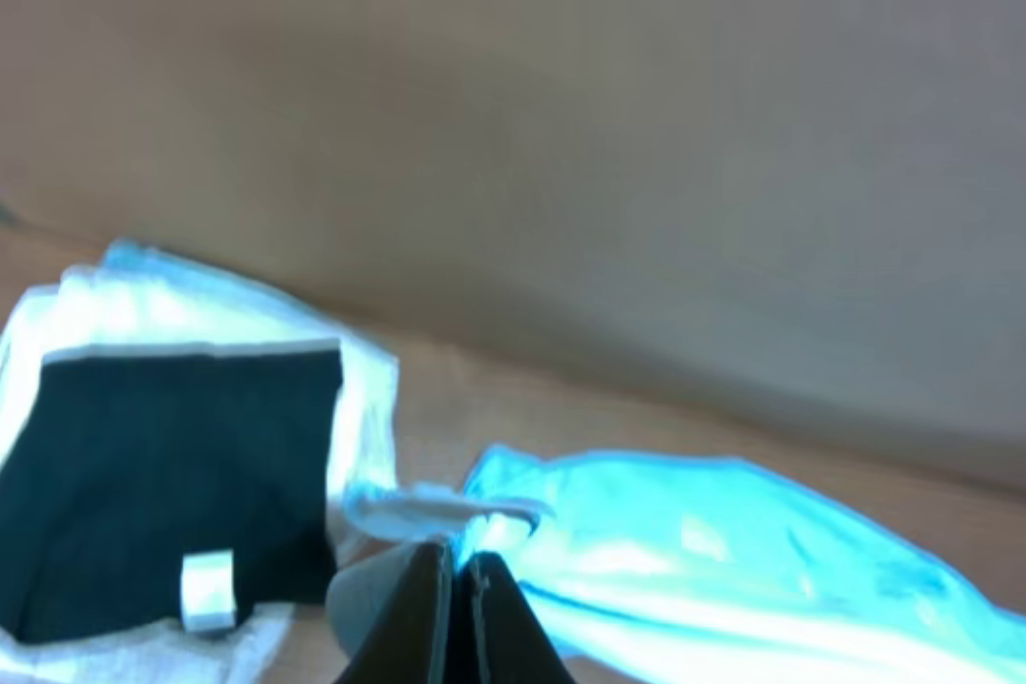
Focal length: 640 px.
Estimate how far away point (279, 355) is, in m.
0.411
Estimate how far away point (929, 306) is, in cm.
36.9
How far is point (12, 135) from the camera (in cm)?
41.9
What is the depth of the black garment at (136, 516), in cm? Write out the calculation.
Actual size ≈ 15.5 cm
Opposite edges: (132, 356), (139, 625)
Apparent size = √((139 − 132)² + (625 − 356)²) = 269 px
Distance = focal length × actual size ÷ apparent size = 640 × 15.5 ÷ 269 = 36.9 cm
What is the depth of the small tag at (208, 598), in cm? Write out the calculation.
Actual size ≈ 4.1 cm
Opposite edges: (208, 552), (208, 630)
Apparent size = 630 − 552 = 78 px
Distance = focal length × actual size ÷ apparent size = 640 × 4.1 ÷ 78 = 33.6 cm
